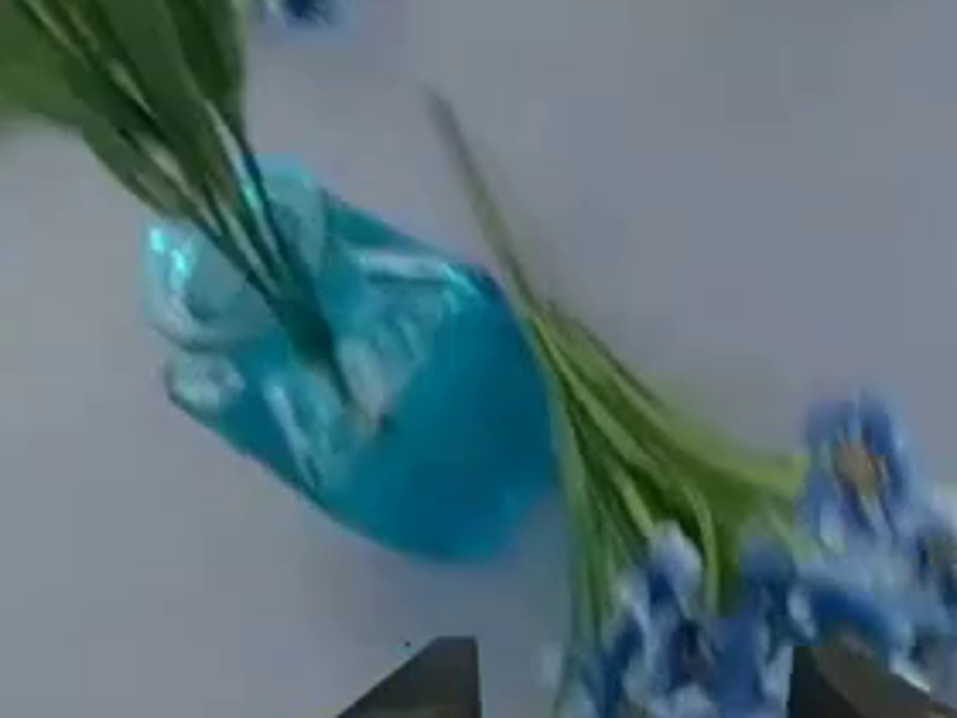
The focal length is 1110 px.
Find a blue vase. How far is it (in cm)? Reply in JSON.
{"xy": [367, 394], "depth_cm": 25.5}
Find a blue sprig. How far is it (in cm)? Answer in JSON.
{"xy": [774, 620], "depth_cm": 25.4}
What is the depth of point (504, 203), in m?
0.38
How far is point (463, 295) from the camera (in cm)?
25.5
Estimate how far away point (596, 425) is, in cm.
30.2
